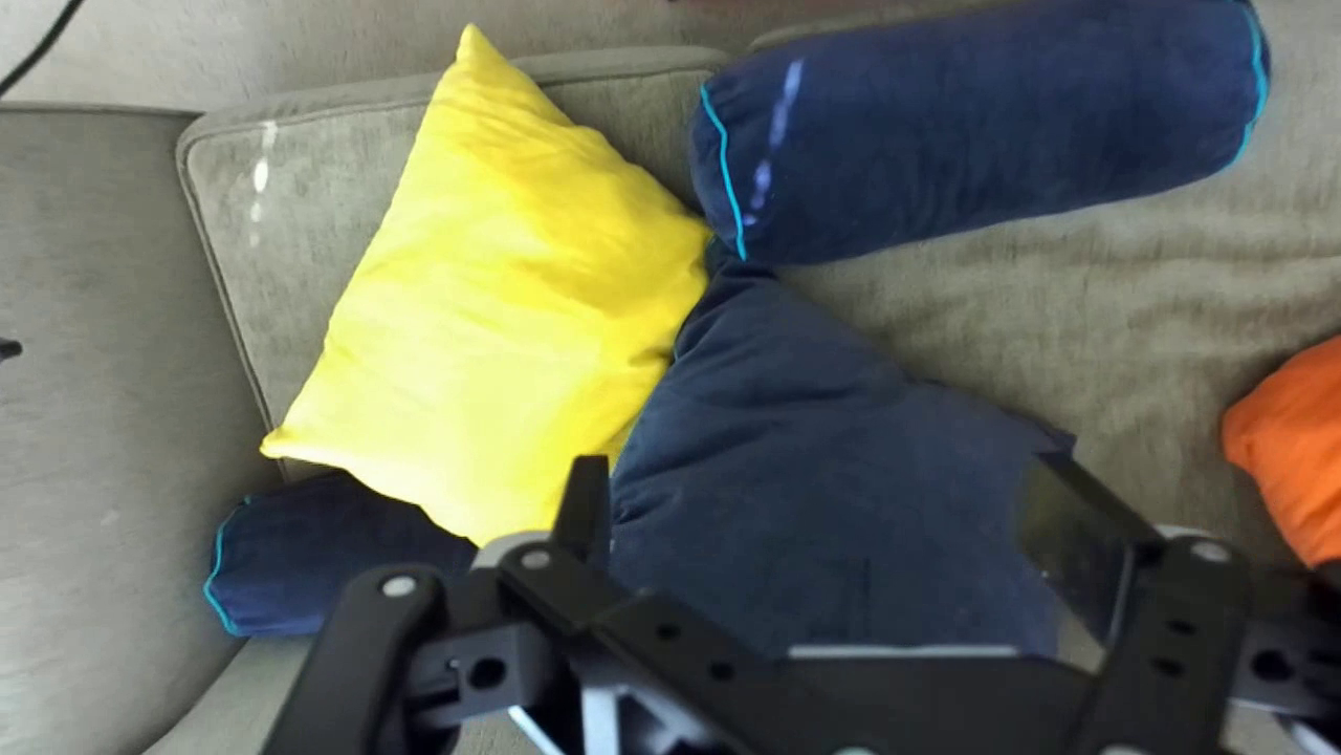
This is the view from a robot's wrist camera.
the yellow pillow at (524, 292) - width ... 28.5 cm
